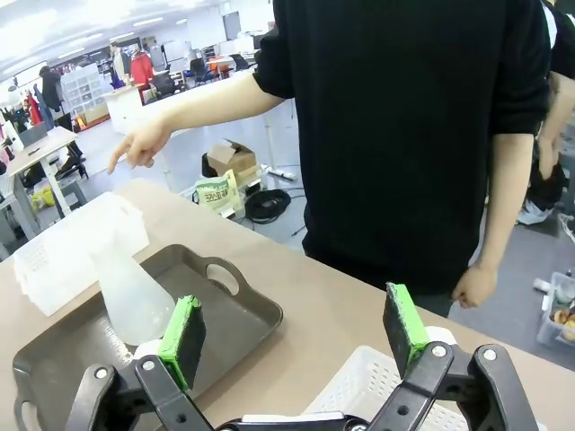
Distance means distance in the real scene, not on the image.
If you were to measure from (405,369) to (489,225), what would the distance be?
17.13 inches

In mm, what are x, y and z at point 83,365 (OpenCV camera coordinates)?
(-306, 213, 383)

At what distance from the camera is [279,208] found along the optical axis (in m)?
2.27

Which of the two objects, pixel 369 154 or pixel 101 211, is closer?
pixel 369 154

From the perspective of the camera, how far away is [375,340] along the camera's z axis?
0.39m

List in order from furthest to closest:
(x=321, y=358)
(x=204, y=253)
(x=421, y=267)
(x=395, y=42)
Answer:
(x=204, y=253)
(x=421, y=267)
(x=321, y=358)
(x=395, y=42)

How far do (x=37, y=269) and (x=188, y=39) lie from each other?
6212mm

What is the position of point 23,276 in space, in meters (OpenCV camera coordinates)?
(-0.525, 0.106, 0.487)

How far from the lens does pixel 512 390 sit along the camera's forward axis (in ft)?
0.21

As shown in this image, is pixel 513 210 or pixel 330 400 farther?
pixel 513 210

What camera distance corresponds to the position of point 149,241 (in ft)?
2.08

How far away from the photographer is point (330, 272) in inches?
19.63

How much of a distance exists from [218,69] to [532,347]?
6.44 m

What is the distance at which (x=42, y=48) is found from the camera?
406.5 cm

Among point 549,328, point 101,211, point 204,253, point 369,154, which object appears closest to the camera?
point 369,154

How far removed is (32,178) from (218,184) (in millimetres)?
3155

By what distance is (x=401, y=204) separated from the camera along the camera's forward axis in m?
0.43

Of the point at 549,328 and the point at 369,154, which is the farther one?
the point at 549,328

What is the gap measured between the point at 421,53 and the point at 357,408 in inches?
15.78

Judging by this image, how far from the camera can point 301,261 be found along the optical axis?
529 millimetres

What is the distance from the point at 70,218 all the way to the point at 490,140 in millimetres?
836

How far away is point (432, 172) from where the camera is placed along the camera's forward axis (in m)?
0.39

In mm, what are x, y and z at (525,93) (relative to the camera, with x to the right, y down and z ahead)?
(292, -159, 303)
